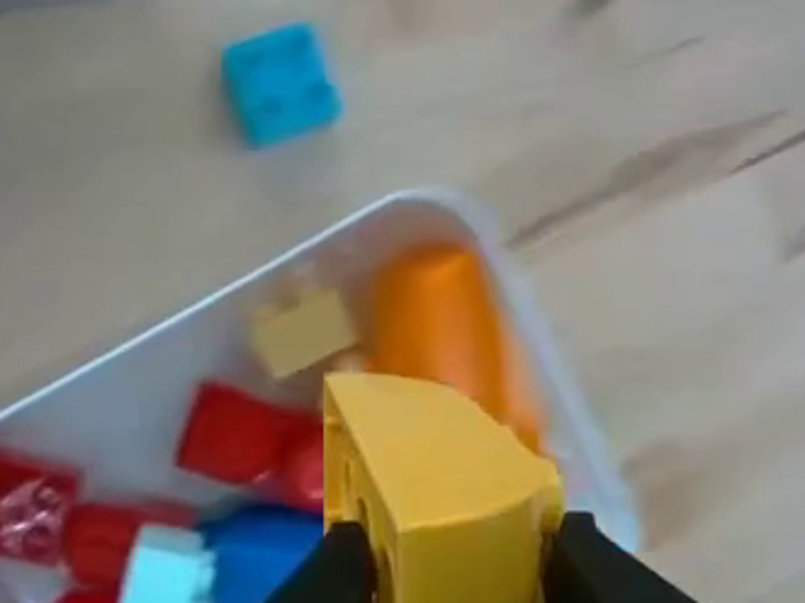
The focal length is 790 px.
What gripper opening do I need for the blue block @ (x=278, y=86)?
33 millimeters.
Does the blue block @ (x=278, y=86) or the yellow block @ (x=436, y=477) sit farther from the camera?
The blue block.
